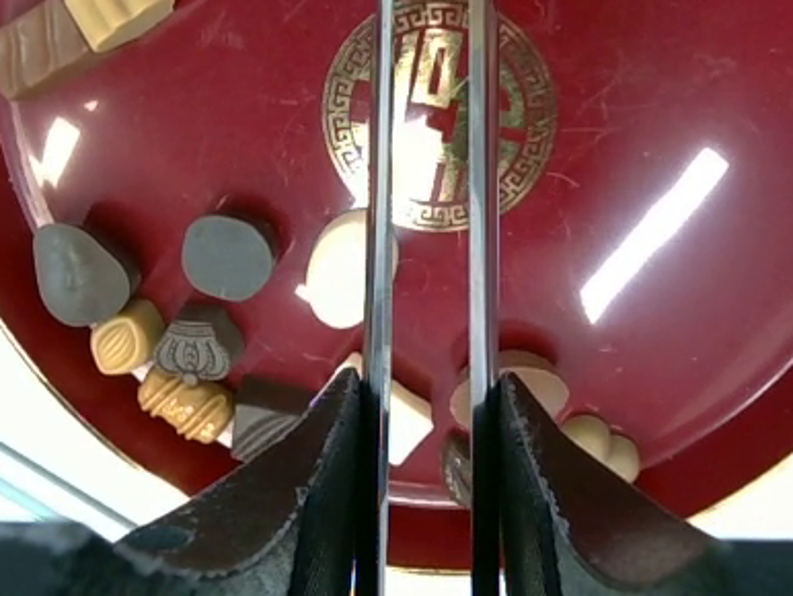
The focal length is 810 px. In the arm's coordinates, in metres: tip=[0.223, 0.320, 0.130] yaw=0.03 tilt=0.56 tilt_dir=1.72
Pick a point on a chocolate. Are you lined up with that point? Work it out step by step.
Chocolate: pixel (116, 1)
Going straight down, the gripper lands at: (461, 237)
Gap right in the picture ~ -0.093 m
Gap up in the picture ~ 0.070 m
Picture right, in the arm's axes = (cos(yaw), sin(yaw)) = (cos(0.03), sin(0.03)) = (1.000, 0.030)
Picture up, in the arm's axes = (-sin(yaw), cos(yaw)) = (-0.030, 1.000)
Move = gap right * picture right + gap up * picture up = -0.093 * (1.000, 0.030) + 0.070 * (-0.030, 1.000) = (-0.095, 0.067) m
Goal = tip + move = (0.223, 0.320) + (-0.095, 0.067) = (0.128, 0.387) m
Distance to move = sqrt((-0.095)**2 + 0.067**2) = 0.116 m
Lined up (within 0.02 m)? 0.116 >= 0.02, so no
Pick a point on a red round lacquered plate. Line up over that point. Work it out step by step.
Red round lacquered plate: pixel (771, 210)
Going straight down, the gripper lands at: (461, 237)
Gap right in the picture ~ 0.095 m
Gap up in the picture ~ 0.011 m
Picture right, in the arm's axes = (cos(yaw), sin(yaw)) = (cos(0.03), sin(0.03)) = (1.000, 0.030)
Picture up, in the arm's axes = (-sin(yaw), cos(yaw)) = (-0.030, 1.000)
Move = gap right * picture right + gap up * picture up = 0.095 * (1.000, 0.030) + 0.011 * (-0.030, 1.000) = (0.095, 0.014) m
Goal = tip + move = (0.223, 0.320) + (0.095, 0.014) = (0.318, 0.334) m
Distance to move = sqrt(0.095**2 + 0.014**2) = 0.096 m
Already lined up (within 0.02 m)? 0.096 >= 0.02, so no
